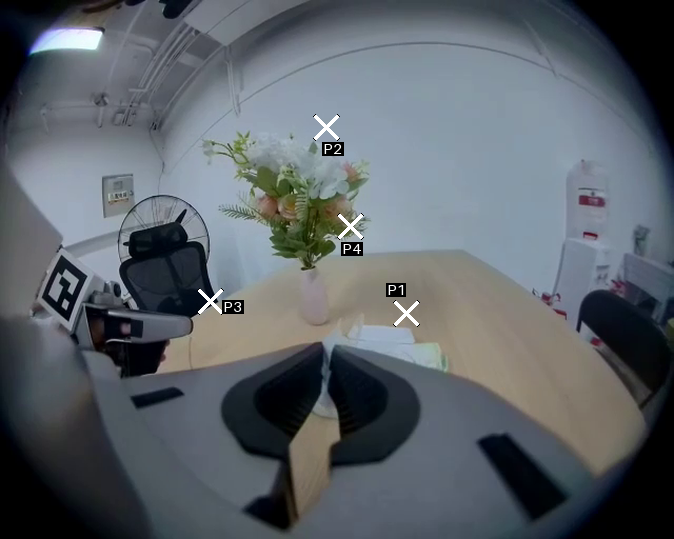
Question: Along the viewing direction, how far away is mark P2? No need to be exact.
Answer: The distance between the lens and mark P2 is 76 cm.

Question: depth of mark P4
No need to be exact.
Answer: Mark P4 is at a depth of 23 cm.

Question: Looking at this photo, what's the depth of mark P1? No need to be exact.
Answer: Seen from the camera, mark P1 lies at a depth of 32 cm.

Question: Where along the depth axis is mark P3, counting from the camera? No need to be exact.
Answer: Mark P3 sits 84 cm from the camera.

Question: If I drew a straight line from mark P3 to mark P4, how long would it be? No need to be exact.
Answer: The direct distance between mark P3 and mark P4 works out to 103 cm.

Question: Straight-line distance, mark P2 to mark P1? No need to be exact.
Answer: The actual distance between mark P2 and mark P1 is close to 104 cm.

